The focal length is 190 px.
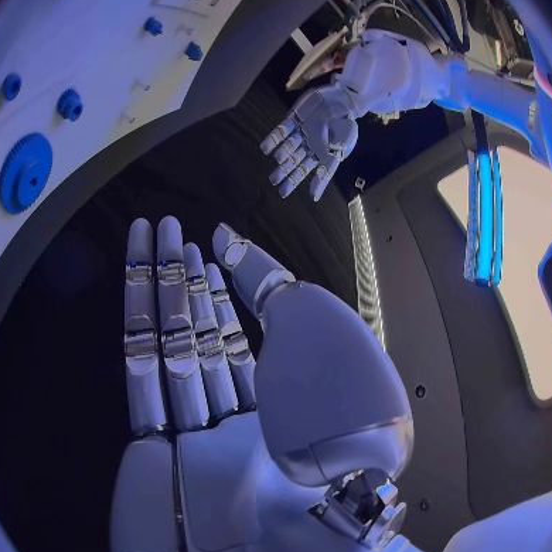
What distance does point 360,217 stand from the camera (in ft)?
8.03

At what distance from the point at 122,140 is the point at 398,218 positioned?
7.968 feet

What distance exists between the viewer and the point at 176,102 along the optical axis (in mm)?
278

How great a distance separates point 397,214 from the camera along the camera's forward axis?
1988 millimetres

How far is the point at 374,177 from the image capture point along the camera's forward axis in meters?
2.52

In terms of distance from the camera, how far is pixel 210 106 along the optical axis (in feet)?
1.46

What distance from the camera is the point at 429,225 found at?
1580 millimetres

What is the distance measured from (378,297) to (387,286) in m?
0.13

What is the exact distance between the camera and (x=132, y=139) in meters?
0.23

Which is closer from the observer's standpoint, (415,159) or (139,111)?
(139,111)

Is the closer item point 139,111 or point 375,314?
point 139,111

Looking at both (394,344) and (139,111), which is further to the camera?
(394,344)

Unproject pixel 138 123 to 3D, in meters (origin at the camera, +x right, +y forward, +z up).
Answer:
(-0.209, 0.216, 0.194)

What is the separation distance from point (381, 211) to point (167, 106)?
252.4 cm

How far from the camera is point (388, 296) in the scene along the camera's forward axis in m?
1.62

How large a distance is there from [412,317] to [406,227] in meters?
0.89

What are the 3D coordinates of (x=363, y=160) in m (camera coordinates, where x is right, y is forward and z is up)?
(1.241, 2.422, 1.347)

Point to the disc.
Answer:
(26, 171)
